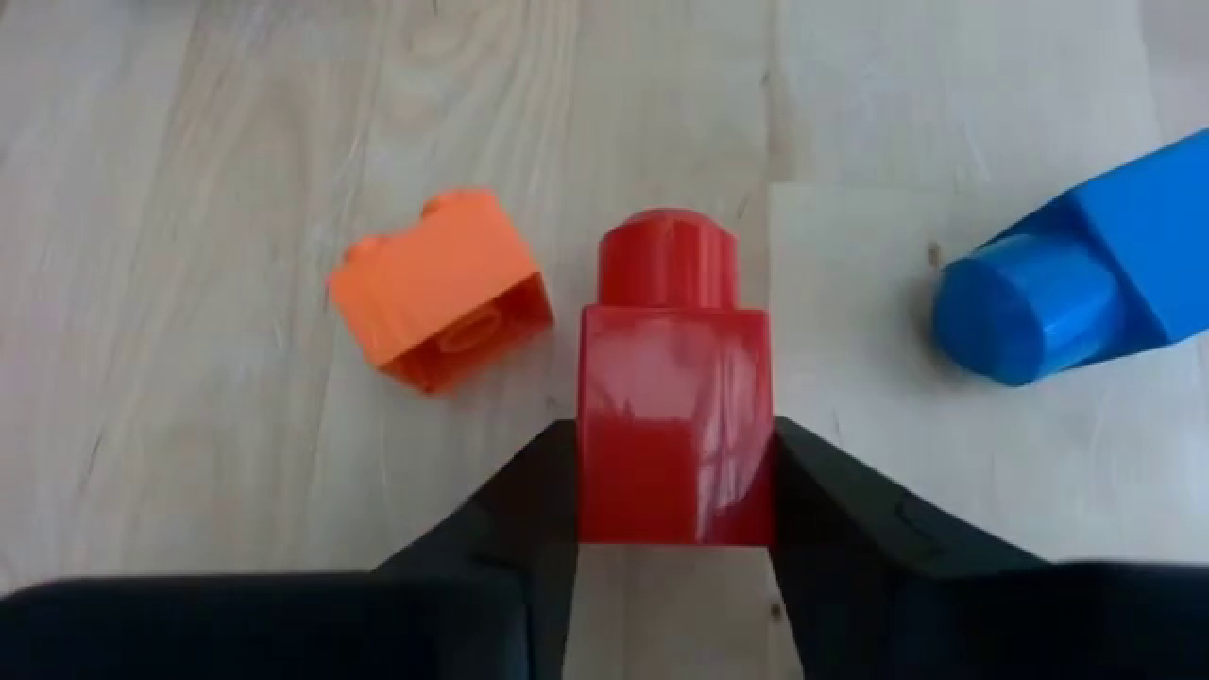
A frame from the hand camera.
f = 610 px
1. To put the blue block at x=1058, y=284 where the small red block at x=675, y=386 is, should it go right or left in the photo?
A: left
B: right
A
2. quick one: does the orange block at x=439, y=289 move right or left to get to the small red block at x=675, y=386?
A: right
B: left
A
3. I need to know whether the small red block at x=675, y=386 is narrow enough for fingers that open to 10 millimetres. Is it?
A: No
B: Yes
A
